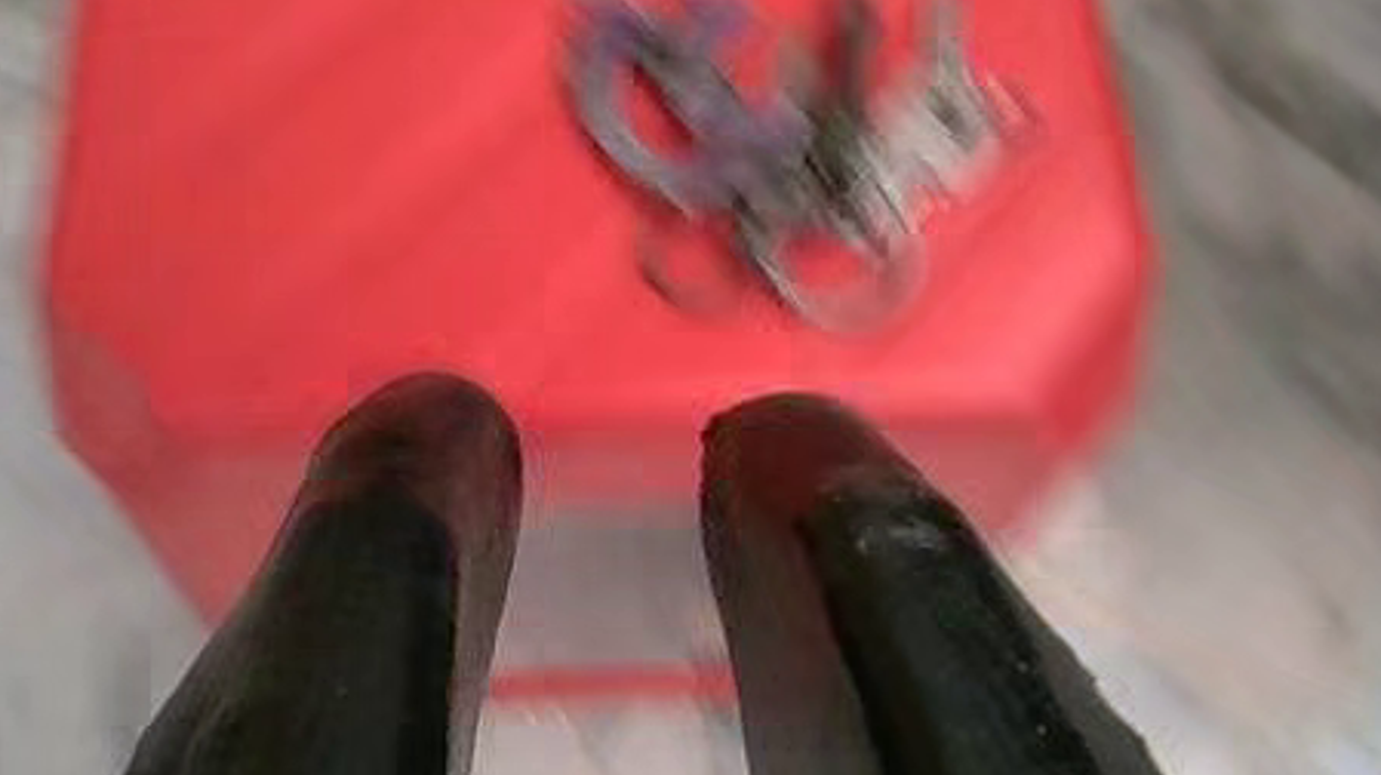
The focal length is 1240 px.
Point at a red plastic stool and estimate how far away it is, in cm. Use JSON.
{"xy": [364, 75], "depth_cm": 29.6}
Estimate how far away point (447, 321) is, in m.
0.272
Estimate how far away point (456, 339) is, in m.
0.271
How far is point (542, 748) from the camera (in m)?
0.667
